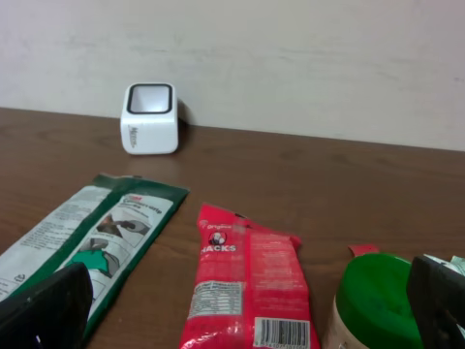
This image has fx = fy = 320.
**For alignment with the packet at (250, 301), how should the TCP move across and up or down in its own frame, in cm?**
right: 0.4 / down: 12.1

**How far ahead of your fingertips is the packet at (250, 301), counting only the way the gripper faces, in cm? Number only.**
11.0

